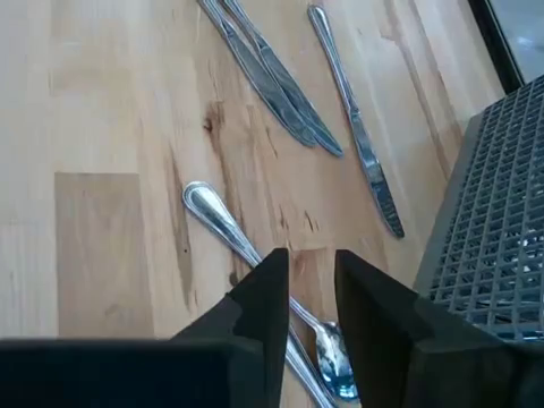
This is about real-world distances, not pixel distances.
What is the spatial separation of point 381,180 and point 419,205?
0.049 meters

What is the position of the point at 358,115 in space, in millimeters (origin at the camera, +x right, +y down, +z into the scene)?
(79, -81, 331)

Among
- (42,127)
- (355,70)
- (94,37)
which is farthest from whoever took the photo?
(355,70)

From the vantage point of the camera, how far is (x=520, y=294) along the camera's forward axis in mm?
212

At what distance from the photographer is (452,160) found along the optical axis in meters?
0.383

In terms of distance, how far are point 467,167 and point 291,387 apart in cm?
26.9

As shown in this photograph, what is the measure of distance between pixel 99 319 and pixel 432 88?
0.395 meters

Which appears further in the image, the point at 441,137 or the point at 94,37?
the point at 441,137

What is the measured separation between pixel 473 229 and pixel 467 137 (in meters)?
0.162

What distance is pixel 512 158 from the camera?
0.311 m

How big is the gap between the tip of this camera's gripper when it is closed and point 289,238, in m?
0.147

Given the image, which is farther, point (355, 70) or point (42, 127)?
point (355, 70)

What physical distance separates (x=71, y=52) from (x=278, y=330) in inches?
8.96

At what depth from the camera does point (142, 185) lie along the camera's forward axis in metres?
0.218

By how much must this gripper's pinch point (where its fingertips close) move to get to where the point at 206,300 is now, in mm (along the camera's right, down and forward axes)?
(-51, 39, 106)

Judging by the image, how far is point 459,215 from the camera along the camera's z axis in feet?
1.015

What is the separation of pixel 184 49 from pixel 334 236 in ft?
0.573

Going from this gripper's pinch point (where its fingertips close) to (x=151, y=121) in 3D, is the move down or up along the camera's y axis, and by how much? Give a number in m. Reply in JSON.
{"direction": "up", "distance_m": 0.070}

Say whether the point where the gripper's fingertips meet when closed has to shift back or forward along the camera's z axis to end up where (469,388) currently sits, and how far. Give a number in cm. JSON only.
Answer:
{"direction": "back", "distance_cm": 6.5}

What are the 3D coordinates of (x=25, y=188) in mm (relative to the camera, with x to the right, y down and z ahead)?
(-126, -8, 189)

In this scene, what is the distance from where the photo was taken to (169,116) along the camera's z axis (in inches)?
9.49

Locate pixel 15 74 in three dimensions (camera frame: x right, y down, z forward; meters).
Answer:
(-0.142, -0.072, 0.204)

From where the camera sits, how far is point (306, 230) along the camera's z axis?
0.868 ft

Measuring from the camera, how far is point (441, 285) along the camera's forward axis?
10.56 inches

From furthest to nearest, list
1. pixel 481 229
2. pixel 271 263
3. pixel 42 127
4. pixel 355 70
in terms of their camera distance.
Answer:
pixel 355 70 > pixel 481 229 > pixel 42 127 > pixel 271 263

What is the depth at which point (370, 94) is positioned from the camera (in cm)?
35.0

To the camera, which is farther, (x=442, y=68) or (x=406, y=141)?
(x=442, y=68)
